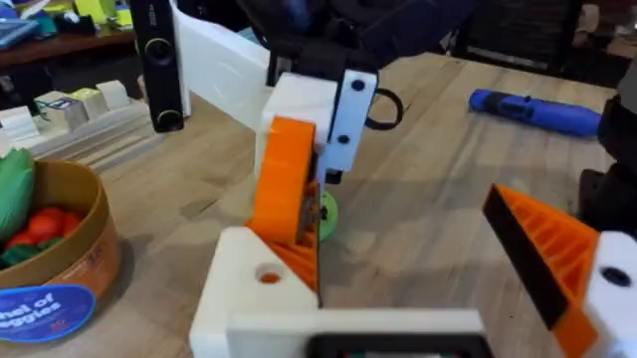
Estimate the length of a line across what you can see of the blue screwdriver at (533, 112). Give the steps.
Physical size ≈ 4.2 cm
Opposite edges: (532, 124), (536, 99)
Size in pixels = sqrt((536 - 532)^2 + (124 - 99)^2) = 25 px
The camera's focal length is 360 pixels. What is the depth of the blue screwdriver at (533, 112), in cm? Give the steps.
Depth = focal length * physical size / size in pixels = 360 * 4.2 / 25 = 60.5 cm
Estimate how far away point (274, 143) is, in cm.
13.9
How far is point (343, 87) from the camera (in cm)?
20.5
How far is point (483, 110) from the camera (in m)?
0.649
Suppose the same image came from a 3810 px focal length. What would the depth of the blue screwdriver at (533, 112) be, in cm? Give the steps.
Depth = focal length * physical size / size in pixels = 3810 * 4.2 / 25 = 640.1 cm
